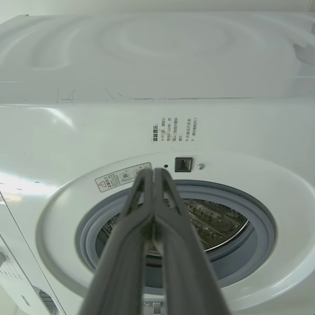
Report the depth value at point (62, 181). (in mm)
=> Point (62, 181) sits about 331 millimeters away.
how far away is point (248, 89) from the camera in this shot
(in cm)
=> Maybe 28.4 centimeters.
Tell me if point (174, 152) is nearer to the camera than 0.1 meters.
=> no
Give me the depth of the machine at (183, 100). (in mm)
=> I'd say 266 millimeters.
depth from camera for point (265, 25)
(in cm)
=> The depth is 54.2 centimeters.
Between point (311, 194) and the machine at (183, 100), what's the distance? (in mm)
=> Approximately 238 millimeters.
